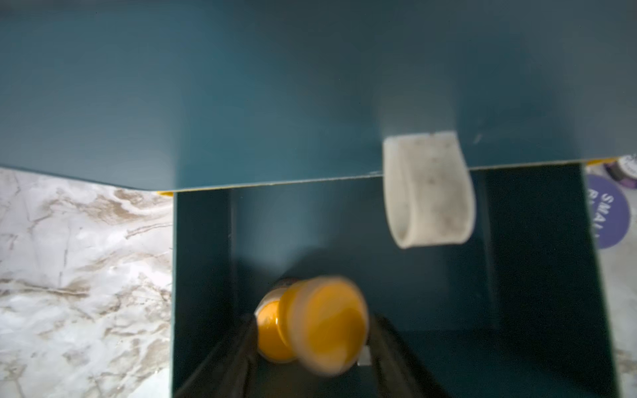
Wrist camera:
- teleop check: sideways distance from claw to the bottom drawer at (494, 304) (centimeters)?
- Right by 12.1 cm.
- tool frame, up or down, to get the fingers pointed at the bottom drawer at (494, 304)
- Down.
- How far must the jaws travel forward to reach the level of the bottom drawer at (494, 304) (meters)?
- Around 0.043 m.
